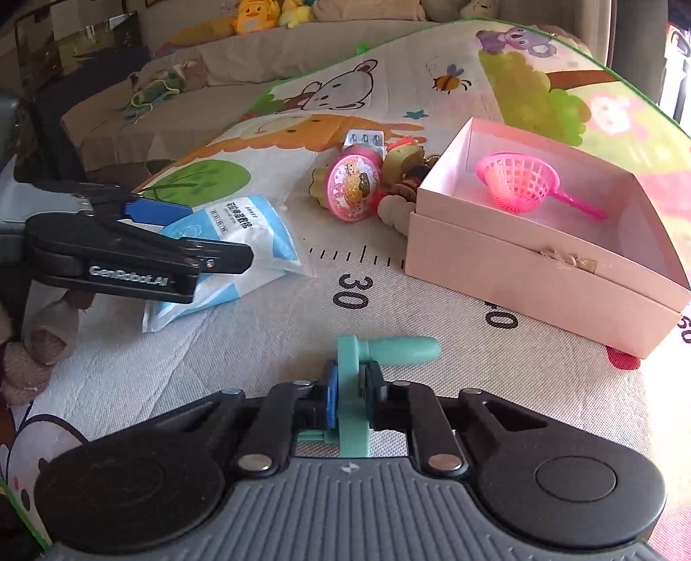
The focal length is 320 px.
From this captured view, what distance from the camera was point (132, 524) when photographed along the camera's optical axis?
32 millimetres

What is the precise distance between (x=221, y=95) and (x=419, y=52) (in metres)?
1.008

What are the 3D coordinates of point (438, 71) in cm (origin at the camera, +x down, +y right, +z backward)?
(-42.9, 17.3, -50.5)

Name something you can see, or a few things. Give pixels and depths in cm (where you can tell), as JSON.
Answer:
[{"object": "pack", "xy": [242, 233], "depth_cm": 19.4}, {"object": "pink net basket", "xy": [518, 181]}, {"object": "teal crank handle", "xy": [389, 350], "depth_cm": 15.7}, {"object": "open pink box", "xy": [518, 281], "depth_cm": 18.0}, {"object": "white charger", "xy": [365, 139]}]

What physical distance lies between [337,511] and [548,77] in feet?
2.007

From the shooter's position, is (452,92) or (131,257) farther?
(452,92)

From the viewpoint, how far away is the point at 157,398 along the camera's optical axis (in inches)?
6.29

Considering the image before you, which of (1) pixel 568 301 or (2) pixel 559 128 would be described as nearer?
(1) pixel 568 301

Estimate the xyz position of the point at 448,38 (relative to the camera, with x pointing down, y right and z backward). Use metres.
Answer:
(-0.536, 0.209, -0.502)

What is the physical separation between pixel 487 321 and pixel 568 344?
6.1 cm

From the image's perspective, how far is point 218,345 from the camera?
189 mm

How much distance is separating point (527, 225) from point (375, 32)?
1.256m

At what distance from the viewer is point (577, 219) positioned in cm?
27.1

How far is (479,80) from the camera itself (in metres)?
0.450

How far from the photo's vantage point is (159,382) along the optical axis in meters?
0.168

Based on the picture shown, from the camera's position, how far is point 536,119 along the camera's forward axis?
1.280ft

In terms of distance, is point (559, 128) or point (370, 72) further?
point (370, 72)

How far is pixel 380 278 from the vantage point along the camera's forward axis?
0.742ft
